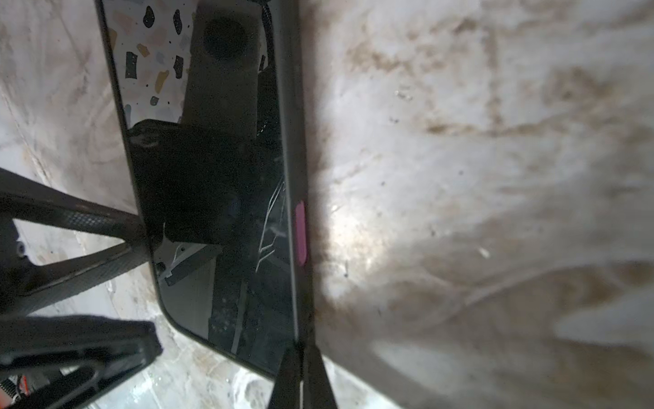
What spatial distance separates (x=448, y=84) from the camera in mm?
65

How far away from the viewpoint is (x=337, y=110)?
0.255 ft

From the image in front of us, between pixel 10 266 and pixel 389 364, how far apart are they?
14.6 centimetres

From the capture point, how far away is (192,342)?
0.463 feet

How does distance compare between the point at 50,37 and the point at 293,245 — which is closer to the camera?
the point at 293,245

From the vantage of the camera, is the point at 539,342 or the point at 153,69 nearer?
the point at 539,342

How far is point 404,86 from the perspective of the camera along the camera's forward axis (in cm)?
6.9

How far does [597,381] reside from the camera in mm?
69

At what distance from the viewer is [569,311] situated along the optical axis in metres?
0.07

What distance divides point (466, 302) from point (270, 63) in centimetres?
7.4

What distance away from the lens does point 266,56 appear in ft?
0.26

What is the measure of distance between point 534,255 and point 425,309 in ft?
0.09

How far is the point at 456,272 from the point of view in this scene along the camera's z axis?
76mm

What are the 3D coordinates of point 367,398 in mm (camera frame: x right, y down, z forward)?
(12, 57, 100)

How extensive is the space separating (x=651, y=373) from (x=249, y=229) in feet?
0.31

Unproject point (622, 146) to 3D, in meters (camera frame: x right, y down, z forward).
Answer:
(0.051, -0.010, 0.057)

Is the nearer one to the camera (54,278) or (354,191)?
(354,191)

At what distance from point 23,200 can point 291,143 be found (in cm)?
10.2

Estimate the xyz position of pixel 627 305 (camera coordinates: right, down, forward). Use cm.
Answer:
(5.6, 1.8, 6.3)

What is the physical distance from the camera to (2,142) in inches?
7.65

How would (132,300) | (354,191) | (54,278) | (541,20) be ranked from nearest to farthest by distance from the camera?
(541,20) < (354,191) < (54,278) < (132,300)

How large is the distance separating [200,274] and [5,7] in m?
0.17

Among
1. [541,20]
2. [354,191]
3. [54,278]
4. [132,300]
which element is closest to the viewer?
[541,20]
